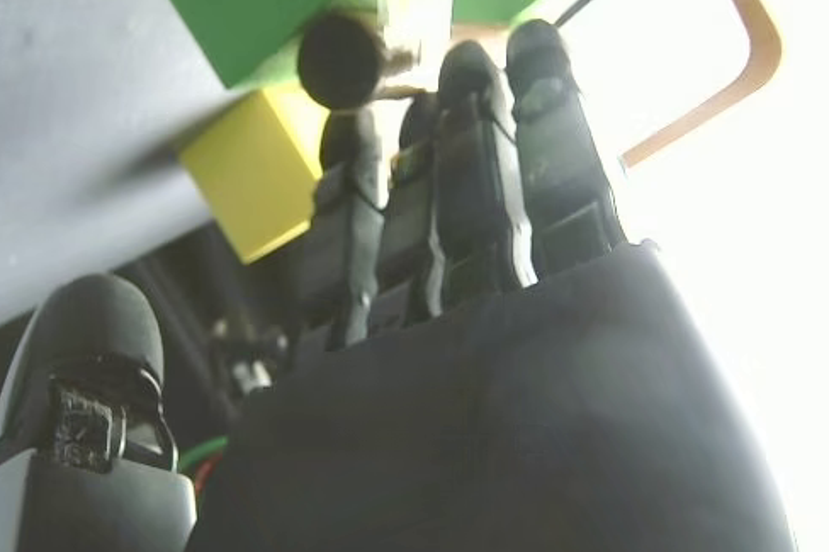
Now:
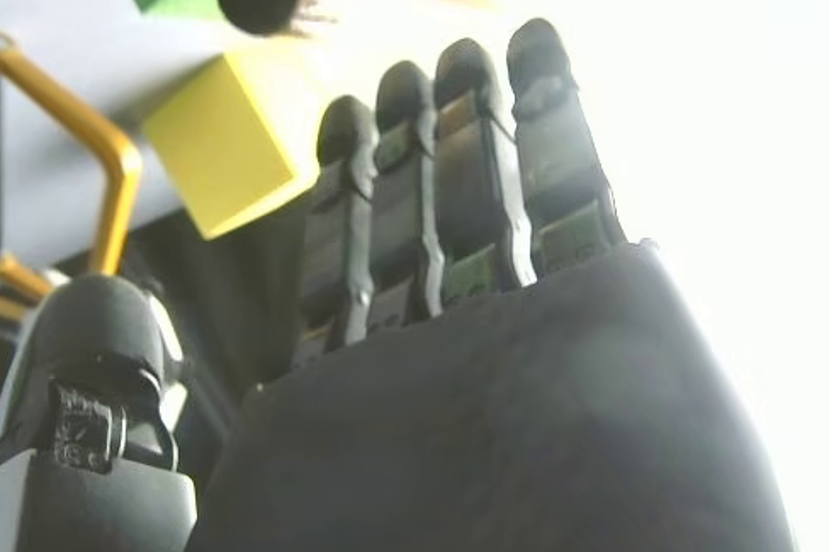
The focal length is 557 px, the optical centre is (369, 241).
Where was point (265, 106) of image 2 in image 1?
[300, 135]
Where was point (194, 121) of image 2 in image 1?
[231, 151]
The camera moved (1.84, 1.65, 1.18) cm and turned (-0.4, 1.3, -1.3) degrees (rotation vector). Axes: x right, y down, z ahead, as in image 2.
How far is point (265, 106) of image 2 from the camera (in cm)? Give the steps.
Same point in image 1: (300, 135)
Lens distortion: small
With the camera's turn undone = (300, 135) rotated by (0.4, -1.3, 1.3) degrees = (290, 129)
Shift in x = 290 - 265 = 25 px
Pixels from centre = 290 - 369 = -79 px
Depth = (focal length * move right - pixels from centre * move ahead) / shift = (557 * 1.84 - (-79) * 1.18) / 25 = (1024.88 - (-93.22)) / 25 = 1118.1 / 25 = 44.7 cm
